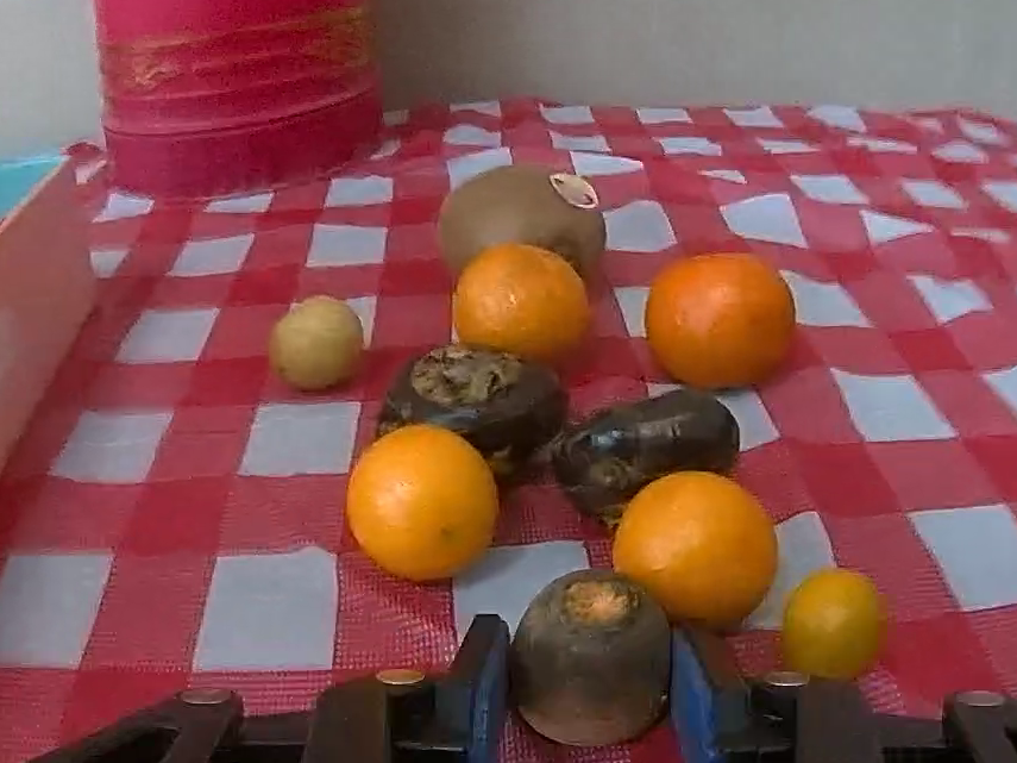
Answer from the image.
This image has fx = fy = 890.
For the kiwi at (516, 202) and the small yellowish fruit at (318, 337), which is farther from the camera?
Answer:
Probably the kiwi.
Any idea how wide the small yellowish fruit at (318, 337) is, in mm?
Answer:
About 27 mm, judging by the image.
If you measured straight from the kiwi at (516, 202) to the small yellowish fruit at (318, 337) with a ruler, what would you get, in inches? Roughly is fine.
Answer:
Close to 3 in.
